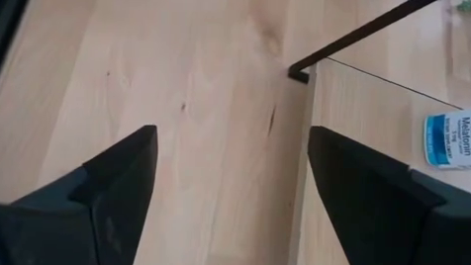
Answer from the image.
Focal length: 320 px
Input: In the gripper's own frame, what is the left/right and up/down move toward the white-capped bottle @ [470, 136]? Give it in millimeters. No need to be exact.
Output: 214 right, 72 down
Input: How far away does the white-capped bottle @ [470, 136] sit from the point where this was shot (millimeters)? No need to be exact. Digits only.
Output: 263
